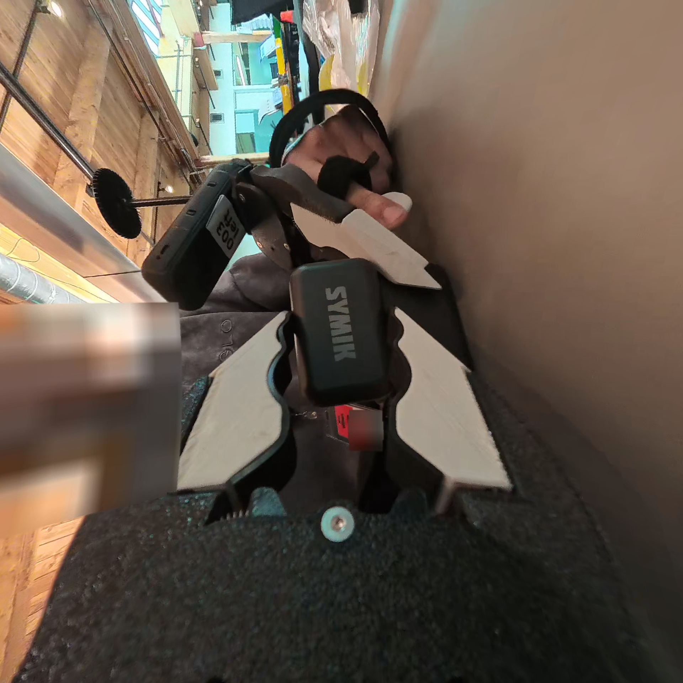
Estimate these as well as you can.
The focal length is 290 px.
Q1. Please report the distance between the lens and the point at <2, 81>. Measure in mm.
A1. 2357 mm.

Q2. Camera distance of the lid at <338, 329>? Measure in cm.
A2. 13.7 cm.

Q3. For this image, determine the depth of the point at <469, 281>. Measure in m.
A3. 0.148 m.

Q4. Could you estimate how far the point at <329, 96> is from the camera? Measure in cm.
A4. 19.2 cm.

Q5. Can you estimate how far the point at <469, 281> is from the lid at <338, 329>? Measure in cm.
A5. 7.3 cm.

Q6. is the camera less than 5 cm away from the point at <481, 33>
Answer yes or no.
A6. No.

